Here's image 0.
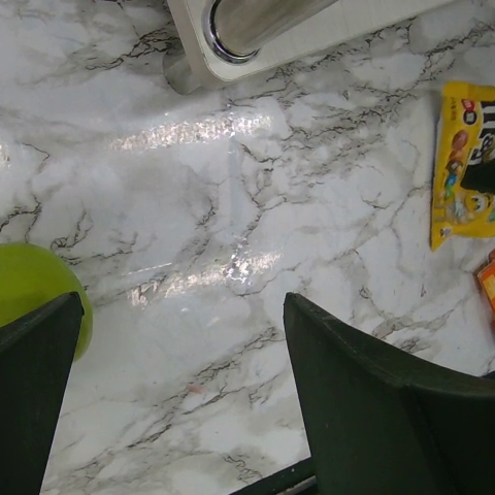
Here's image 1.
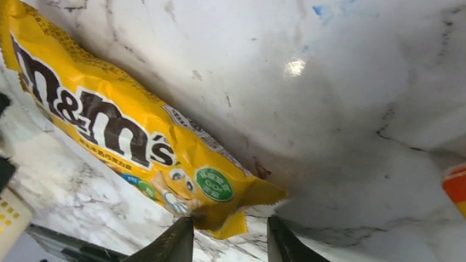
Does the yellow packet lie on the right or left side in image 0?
right
